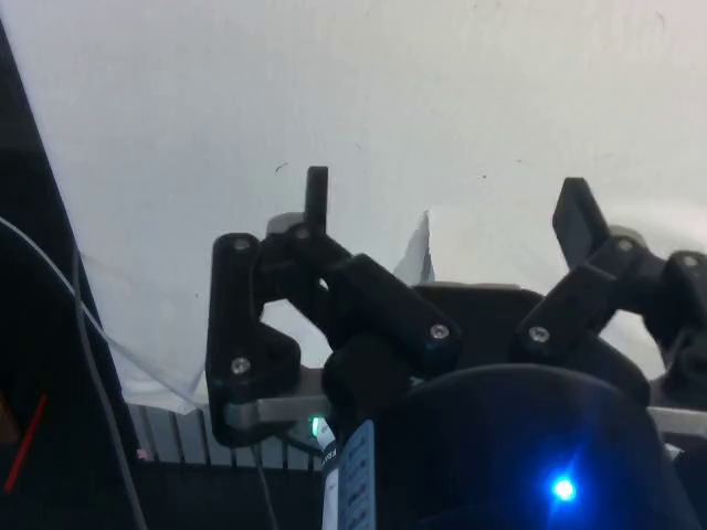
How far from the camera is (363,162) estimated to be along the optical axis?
64.8cm

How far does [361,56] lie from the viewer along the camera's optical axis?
570 millimetres

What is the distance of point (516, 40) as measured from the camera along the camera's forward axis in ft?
1.817

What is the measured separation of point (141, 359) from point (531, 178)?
555mm

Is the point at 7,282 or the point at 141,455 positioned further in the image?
the point at 7,282

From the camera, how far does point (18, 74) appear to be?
0.607 metres

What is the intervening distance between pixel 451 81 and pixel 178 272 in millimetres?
382

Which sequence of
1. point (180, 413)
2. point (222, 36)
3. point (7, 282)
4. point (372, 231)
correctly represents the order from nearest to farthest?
point (222, 36) → point (372, 231) → point (180, 413) → point (7, 282)

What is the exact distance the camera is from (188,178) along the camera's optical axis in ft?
2.205

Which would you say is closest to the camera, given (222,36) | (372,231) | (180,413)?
(222,36)

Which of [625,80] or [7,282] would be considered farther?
[7,282]

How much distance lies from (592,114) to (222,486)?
832 millimetres

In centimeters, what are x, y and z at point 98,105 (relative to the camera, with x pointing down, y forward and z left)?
(-15.6, 61.7, 23.4)

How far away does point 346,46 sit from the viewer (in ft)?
1.852

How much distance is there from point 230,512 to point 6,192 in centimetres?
76.3

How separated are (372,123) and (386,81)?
0.044m

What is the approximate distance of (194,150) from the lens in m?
0.647

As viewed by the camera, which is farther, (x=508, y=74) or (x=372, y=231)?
(x=372, y=231)

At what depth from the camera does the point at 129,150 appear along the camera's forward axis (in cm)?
65.2

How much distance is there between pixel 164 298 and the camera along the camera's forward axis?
2.653ft

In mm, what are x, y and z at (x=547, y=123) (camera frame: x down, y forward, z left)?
(-139, 608, -173)

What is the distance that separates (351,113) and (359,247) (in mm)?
167

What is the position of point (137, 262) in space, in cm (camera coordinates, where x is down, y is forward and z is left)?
(-1.7, 76.7, 24.8)
